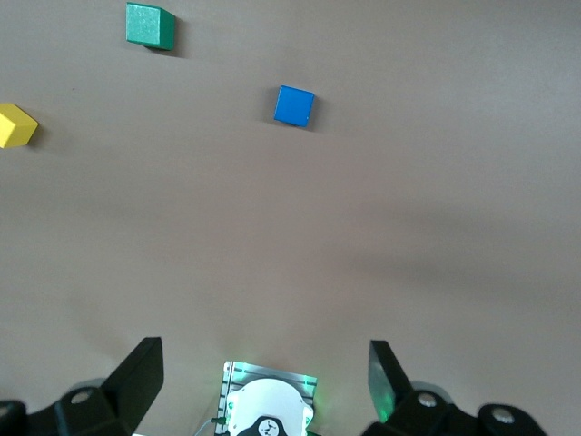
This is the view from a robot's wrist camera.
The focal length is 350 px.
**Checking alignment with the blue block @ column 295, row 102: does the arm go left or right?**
Right

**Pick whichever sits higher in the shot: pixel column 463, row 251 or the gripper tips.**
Pixel column 463, row 251

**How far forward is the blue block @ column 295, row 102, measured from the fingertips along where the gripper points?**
36.9 cm

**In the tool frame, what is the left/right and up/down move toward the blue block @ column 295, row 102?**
Right 1.8 cm and up 18.8 cm

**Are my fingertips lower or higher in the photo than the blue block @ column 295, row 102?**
Lower

